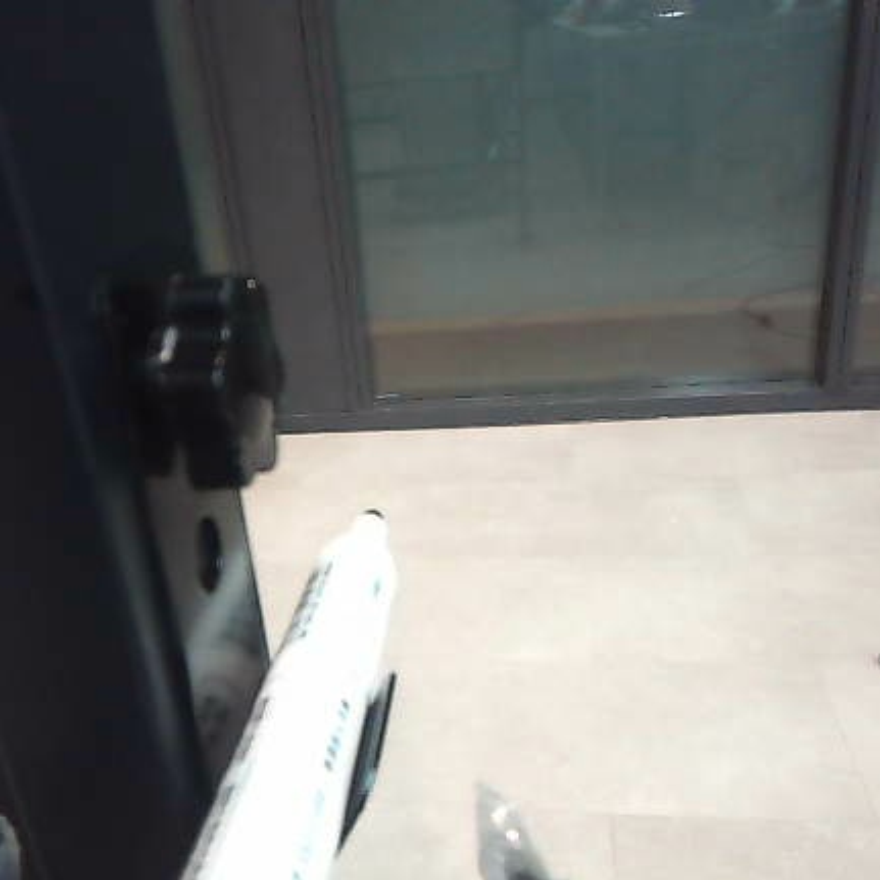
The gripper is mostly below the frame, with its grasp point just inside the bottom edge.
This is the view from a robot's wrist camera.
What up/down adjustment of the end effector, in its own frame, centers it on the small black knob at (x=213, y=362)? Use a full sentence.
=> The gripper's vertical error to the small black knob at (x=213, y=362), expressed in its own frame, is 2 inches up.
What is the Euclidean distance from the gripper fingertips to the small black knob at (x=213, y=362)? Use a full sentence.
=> The straight-line distance between the gripper tips and the small black knob at (x=213, y=362) is 2 inches.
